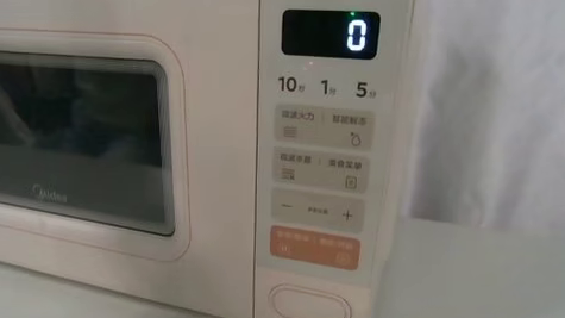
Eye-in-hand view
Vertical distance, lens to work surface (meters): 0.242
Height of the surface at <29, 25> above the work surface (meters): 0.217
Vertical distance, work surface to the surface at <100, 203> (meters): 0.088
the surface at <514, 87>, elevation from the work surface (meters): 0.145
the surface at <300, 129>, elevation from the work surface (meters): 0.167
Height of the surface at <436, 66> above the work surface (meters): 0.162
